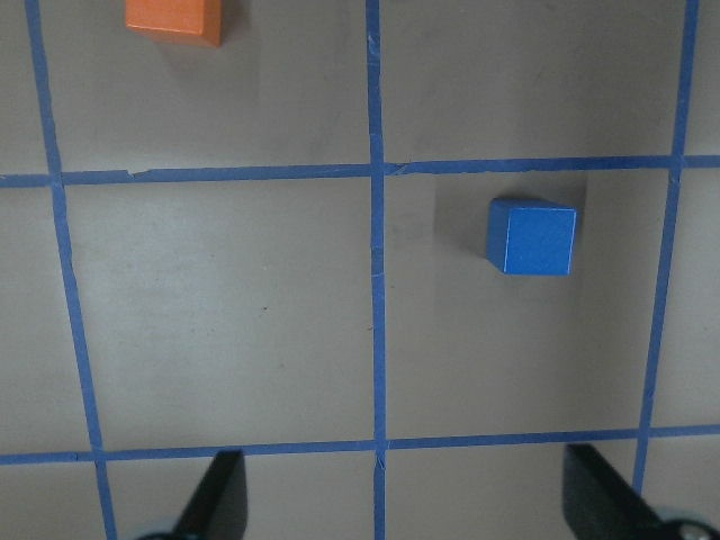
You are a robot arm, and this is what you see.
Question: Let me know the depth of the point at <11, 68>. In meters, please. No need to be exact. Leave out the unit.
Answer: 0.38

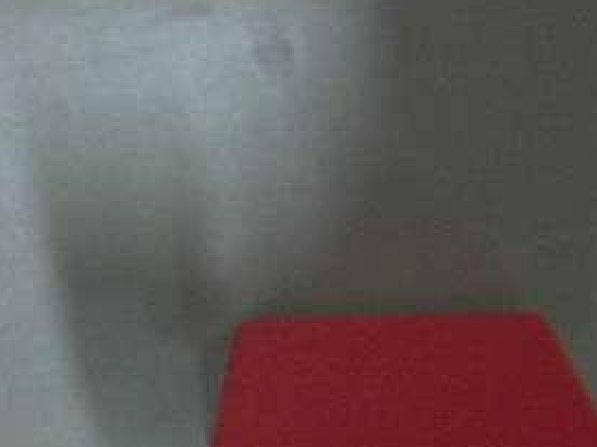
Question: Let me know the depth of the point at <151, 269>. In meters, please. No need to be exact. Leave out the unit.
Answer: 0.16

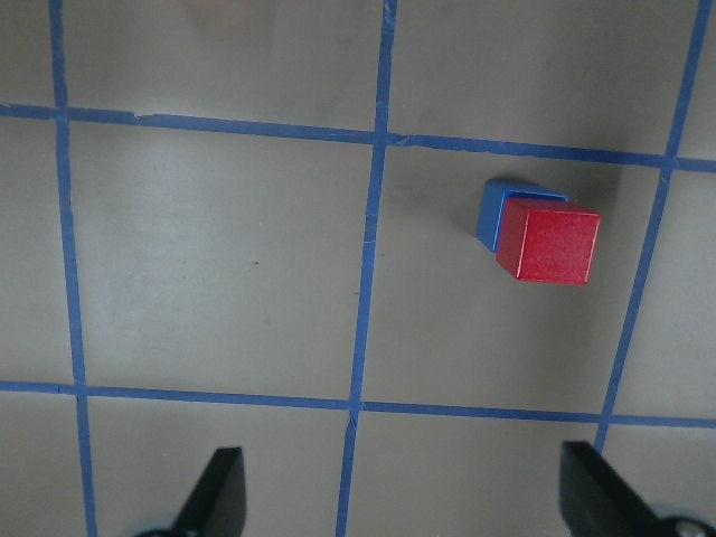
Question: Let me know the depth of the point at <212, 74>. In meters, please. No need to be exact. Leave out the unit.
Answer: 0.39

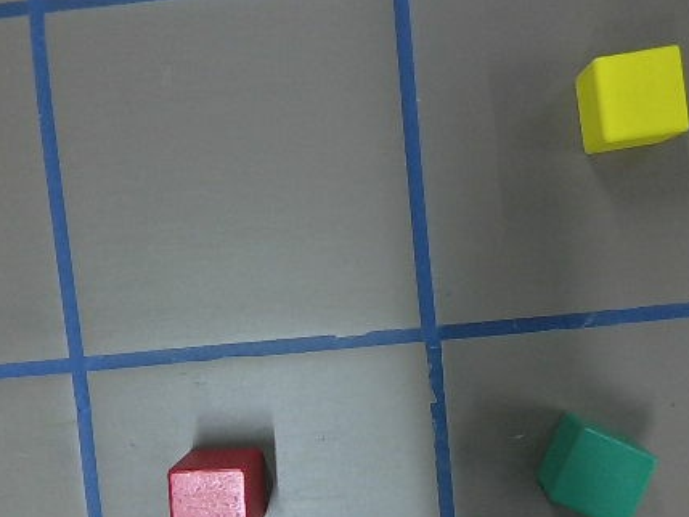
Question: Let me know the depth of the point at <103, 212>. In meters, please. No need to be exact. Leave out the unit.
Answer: 0.50

